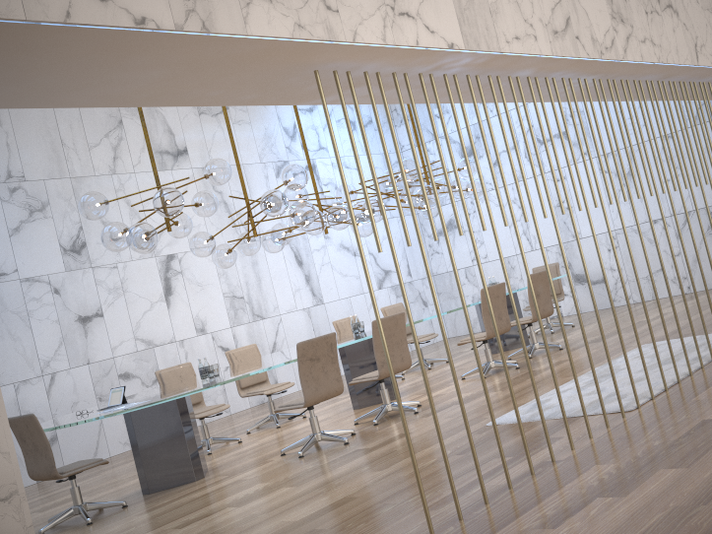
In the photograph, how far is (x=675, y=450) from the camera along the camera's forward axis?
4.81m

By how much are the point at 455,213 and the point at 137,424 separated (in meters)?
4.24

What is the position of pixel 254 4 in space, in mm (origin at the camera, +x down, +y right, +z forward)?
(-1167, -449, 3894)

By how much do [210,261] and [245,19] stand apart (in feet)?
31.9

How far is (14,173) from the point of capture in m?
11.5

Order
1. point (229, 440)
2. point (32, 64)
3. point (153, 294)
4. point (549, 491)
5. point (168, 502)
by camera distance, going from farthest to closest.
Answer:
point (153, 294), point (229, 440), point (168, 502), point (549, 491), point (32, 64)

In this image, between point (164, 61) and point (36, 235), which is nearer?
point (164, 61)

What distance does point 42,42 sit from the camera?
3365mm

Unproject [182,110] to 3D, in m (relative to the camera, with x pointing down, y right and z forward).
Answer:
(-2.40, -2.66, 13.56)

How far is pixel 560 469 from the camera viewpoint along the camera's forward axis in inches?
199

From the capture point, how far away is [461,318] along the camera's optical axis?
1668cm

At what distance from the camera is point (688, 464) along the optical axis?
4481mm

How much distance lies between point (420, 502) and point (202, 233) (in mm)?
5109

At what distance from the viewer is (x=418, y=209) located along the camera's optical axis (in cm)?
1233

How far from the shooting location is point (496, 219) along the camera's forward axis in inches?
621

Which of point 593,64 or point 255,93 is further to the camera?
point 593,64

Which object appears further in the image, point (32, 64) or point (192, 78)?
point (192, 78)

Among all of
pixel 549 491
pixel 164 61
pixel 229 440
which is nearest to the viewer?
pixel 164 61

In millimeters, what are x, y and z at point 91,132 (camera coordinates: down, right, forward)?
(-1878, -3686, 12382)

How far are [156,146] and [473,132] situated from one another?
229 inches

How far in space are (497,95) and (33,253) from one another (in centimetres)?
720

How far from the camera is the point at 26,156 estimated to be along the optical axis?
11655mm

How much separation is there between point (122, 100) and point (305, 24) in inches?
40.1
